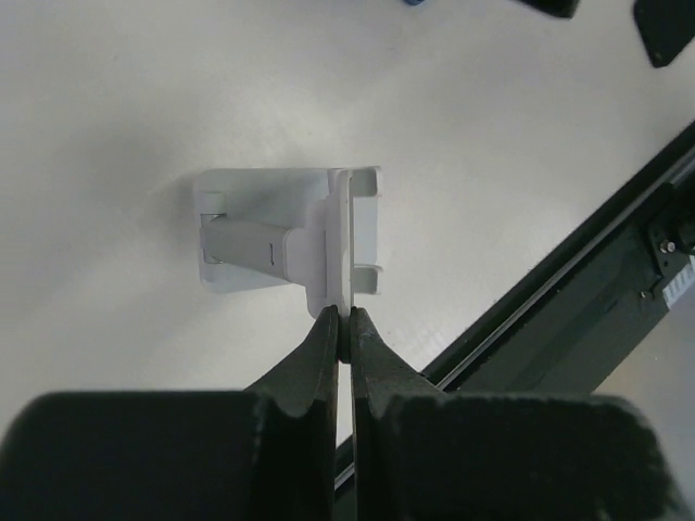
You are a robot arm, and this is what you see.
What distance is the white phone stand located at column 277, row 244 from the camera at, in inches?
Approximately 6.9 in.

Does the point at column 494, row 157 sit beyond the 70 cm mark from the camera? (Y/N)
N

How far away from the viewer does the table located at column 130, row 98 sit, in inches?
9.5 in.

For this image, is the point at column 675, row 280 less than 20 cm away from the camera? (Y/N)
N

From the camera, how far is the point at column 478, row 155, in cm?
About 34.1 cm from the camera.

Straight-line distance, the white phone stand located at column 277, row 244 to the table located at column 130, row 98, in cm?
About 14.6 cm apart.

